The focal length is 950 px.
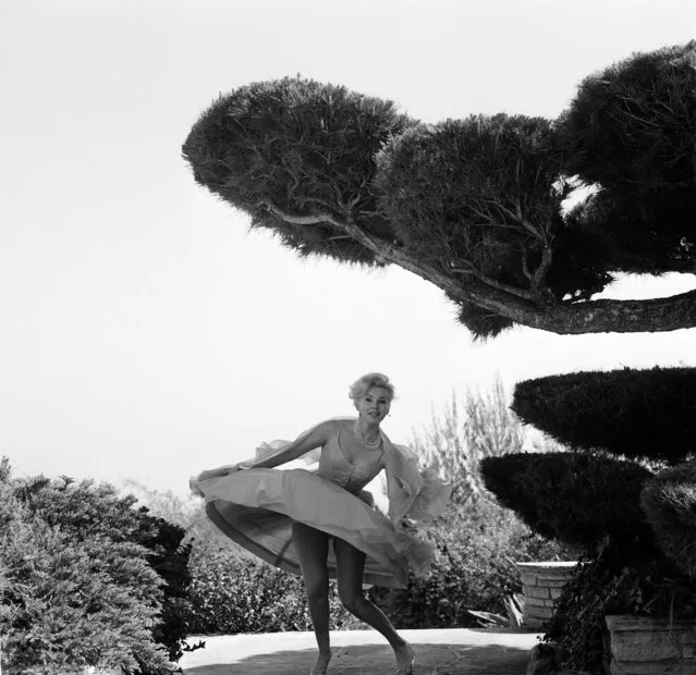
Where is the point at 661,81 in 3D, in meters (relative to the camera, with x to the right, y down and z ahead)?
(2.40, -1.96, 7.24)

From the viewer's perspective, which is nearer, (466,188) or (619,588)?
(619,588)

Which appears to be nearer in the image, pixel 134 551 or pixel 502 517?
pixel 134 551

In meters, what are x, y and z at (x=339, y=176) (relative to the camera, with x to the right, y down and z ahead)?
(-0.08, -1.54, 9.11)

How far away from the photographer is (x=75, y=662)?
491 centimetres

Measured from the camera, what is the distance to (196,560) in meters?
11.1

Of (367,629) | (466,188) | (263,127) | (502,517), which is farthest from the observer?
(502,517)

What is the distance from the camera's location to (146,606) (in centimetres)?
561

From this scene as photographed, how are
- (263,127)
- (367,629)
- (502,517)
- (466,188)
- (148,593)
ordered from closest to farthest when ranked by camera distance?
(148,593)
(466,188)
(263,127)
(367,629)
(502,517)

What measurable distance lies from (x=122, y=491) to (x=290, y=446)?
1.24 m

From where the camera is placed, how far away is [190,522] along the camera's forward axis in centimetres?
1631

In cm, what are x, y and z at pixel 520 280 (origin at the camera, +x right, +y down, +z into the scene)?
(163, -54, 897)

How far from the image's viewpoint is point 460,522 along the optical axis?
12.7 metres

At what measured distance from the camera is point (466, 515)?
1337 centimetres

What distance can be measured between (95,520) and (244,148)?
4723 millimetres

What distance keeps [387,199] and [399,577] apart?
315 cm

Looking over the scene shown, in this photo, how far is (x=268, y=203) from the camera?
9672 millimetres

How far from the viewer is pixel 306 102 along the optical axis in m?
8.91

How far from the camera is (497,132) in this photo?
7637 mm

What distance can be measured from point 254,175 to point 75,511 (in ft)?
15.1

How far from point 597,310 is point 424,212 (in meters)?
1.87

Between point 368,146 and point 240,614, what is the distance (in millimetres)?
5354

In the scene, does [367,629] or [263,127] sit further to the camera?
[367,629]
